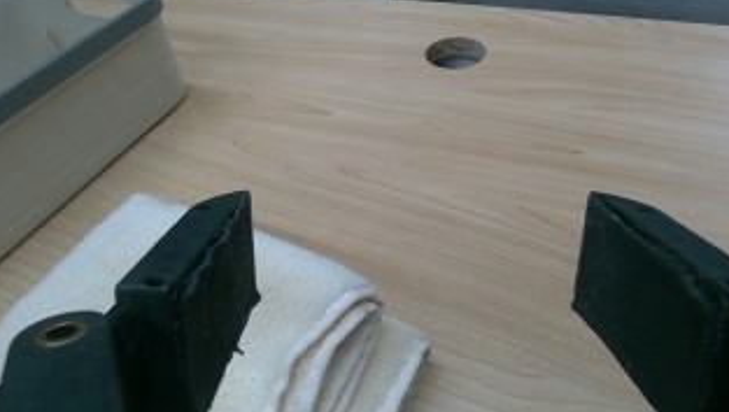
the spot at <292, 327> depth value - 195 millimeters
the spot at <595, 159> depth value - 304 millimeters
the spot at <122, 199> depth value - 341 millimeters
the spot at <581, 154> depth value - 309 millimeters
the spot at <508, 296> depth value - 248 millimeters
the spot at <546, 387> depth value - 216 millimeters
